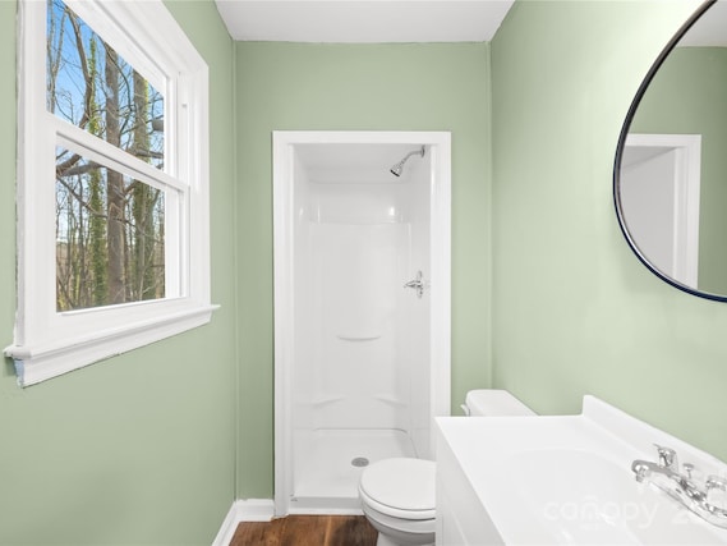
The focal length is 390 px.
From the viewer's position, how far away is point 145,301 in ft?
4.04

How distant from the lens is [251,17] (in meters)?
1.79

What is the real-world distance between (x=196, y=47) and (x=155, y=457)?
1.46m

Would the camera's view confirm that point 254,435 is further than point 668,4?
Yes

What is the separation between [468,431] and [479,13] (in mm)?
1775

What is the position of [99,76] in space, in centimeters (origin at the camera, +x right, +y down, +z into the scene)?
(-72, -53, 105)

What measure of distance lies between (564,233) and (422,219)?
1120mm

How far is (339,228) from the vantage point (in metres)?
2.96

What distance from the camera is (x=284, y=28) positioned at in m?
1.87

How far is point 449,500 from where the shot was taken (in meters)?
1.02

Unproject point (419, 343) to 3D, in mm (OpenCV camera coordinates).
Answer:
(345, 433, 2401)

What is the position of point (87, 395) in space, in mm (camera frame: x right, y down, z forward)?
(-621, 276, 871)

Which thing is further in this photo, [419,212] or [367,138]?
[419,212]

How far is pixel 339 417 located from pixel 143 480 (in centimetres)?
193

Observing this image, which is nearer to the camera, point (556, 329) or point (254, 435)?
point (556, 329)

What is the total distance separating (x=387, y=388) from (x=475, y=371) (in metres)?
1.11

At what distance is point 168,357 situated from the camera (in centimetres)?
125

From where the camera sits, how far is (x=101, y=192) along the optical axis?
1.04 metres

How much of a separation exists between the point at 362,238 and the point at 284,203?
1.08 m

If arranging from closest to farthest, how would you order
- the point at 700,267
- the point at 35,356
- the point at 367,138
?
the point at 35,356 → the point at 700,267 → the point at 367,138

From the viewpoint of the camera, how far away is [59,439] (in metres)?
0.80

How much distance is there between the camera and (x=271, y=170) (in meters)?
1.98

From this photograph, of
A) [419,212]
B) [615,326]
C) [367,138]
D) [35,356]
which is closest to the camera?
[35,356]
